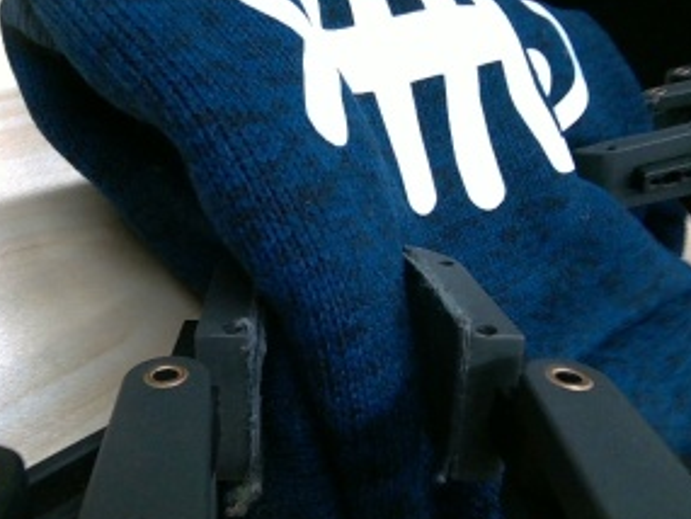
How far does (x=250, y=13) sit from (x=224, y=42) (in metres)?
0.010

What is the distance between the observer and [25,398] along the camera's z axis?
97mm

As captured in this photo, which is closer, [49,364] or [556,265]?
[49,364]

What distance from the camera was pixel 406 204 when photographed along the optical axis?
0.385 ft

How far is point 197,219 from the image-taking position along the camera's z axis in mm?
99

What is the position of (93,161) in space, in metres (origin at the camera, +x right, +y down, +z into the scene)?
(-0.046, -0.018, 0.092)

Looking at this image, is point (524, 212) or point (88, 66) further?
point (524, 212)

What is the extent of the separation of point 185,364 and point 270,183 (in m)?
0.029

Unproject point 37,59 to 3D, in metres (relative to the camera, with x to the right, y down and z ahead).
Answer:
(-0.053, -0.035, 0.086)

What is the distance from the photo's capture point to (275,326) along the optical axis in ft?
0.286

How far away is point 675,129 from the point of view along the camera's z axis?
0.189 metres

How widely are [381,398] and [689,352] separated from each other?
10.6cm

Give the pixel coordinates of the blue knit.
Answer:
(345, 333)

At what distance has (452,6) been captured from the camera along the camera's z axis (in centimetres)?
15.3

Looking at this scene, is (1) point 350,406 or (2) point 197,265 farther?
(2) point 197,265

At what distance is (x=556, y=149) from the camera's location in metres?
0.169

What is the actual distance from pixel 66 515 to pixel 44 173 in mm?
92

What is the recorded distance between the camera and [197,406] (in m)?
0.063
